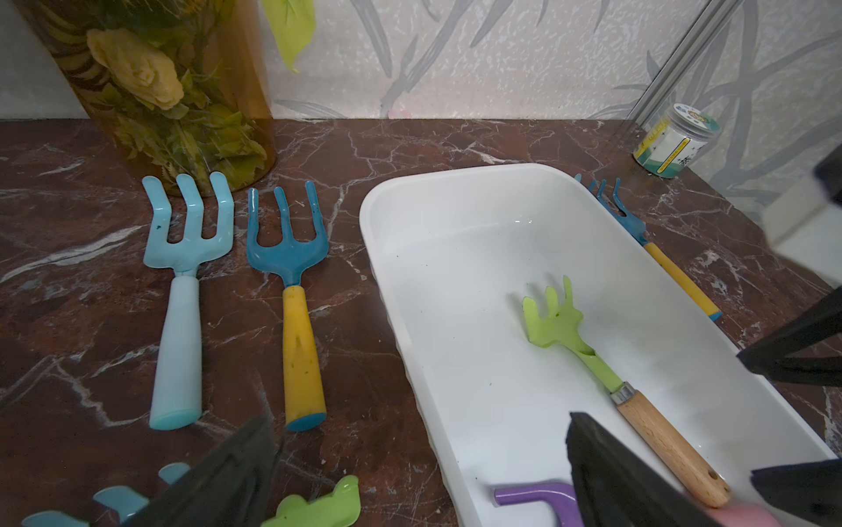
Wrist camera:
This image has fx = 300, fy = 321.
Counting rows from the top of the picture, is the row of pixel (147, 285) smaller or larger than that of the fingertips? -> smaller
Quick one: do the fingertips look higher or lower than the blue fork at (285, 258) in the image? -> lower
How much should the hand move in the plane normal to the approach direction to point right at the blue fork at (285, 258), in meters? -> left 0.12 meters, down 0.03 meters
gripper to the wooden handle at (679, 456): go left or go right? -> right
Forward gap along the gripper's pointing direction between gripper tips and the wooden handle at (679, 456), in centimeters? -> approximately 7 centimeters
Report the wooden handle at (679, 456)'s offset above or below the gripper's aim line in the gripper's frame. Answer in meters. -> down 0.14 meters
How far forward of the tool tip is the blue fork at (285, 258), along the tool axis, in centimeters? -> approximately 18 centimeters
